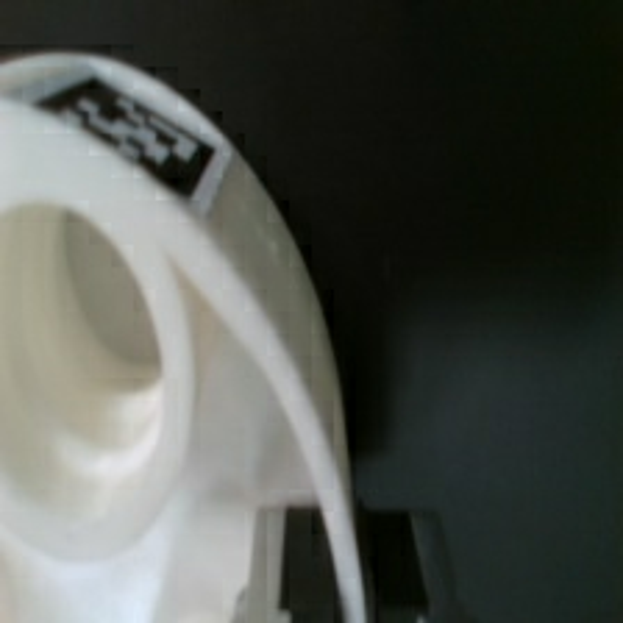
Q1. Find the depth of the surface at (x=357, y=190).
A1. Depth: 82 mm.

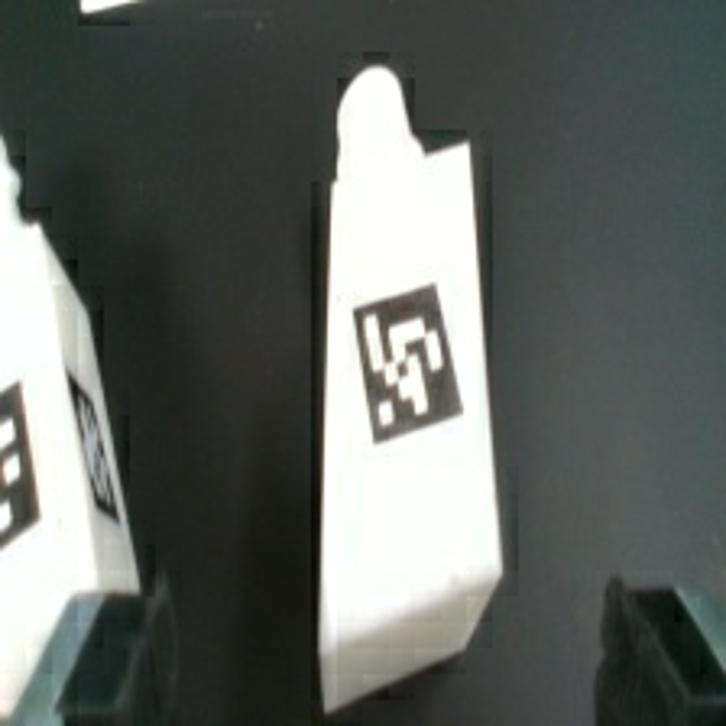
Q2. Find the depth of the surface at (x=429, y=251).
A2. Depth: 120 mm.

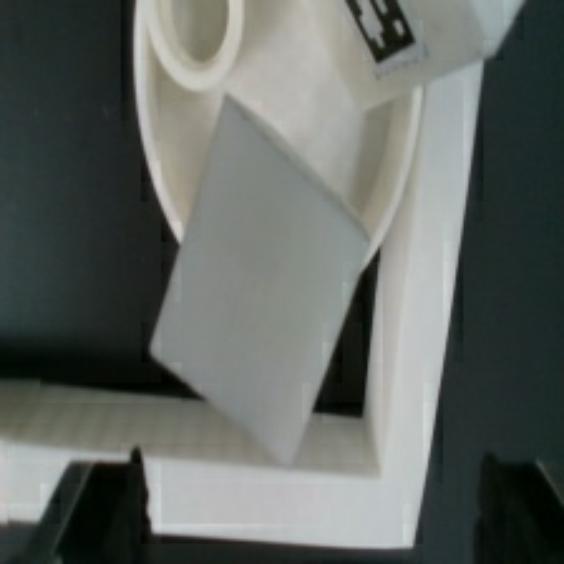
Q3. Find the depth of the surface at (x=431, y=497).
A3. Depth: 212 mm.

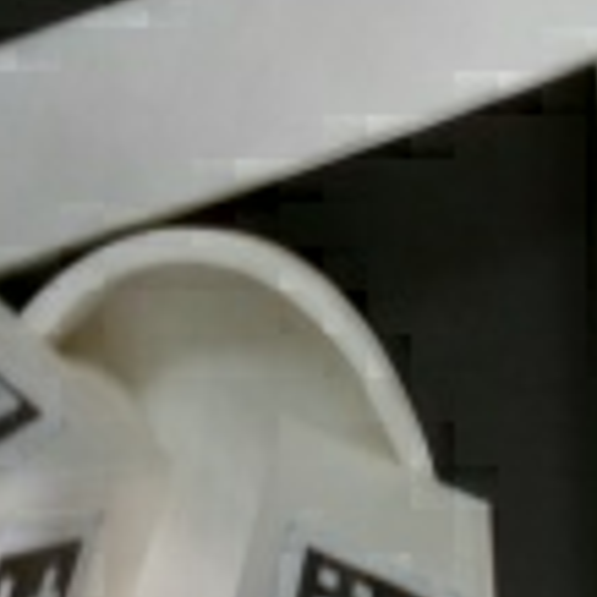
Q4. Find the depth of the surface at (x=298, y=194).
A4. Depth: 176 mm.

